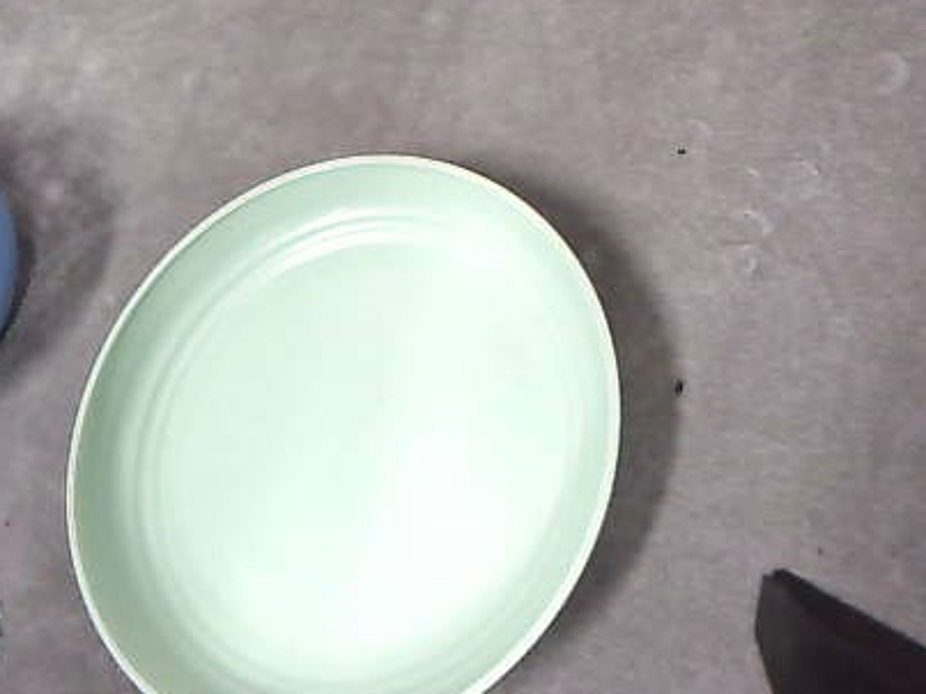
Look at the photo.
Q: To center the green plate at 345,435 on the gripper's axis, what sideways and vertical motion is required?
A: 1.1 cm to the left, 8.3 cm down
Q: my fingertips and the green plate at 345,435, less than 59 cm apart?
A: yes
